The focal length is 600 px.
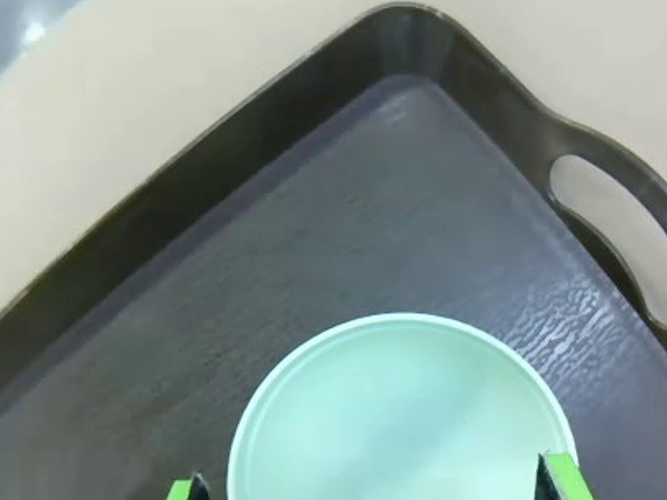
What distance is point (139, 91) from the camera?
0.972ft

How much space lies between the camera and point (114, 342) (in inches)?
10.44

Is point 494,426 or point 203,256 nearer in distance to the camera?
point 494,426

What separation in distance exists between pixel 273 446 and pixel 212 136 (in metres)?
0.132

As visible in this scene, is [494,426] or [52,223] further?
[52,223]

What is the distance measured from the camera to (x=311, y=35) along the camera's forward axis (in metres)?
0.284

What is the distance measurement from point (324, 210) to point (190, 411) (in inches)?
4.16

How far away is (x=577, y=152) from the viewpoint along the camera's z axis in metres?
0.221

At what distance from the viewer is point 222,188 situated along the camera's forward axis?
26.7 cm

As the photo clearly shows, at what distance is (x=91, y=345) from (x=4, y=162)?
0.127m

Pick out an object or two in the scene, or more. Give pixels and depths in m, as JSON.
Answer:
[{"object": "tray", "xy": [304, 78], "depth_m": 0.253}, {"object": "dark grained mat", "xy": [304, 251], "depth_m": 0.257}, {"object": "bowl", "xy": [395, 481], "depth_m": 0.209}]

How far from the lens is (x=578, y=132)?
217 millimetres

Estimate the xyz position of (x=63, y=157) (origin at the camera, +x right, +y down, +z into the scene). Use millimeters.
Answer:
(-144, -50, 297)

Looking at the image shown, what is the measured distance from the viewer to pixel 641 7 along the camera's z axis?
25.6 centimetres

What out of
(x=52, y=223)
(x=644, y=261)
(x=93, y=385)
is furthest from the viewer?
(x=52, y=223)

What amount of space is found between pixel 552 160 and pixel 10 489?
301 millimetres

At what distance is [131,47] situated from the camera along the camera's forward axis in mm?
305

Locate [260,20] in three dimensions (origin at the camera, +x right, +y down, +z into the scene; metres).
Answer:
(-0.038, -0.118, 0.292)
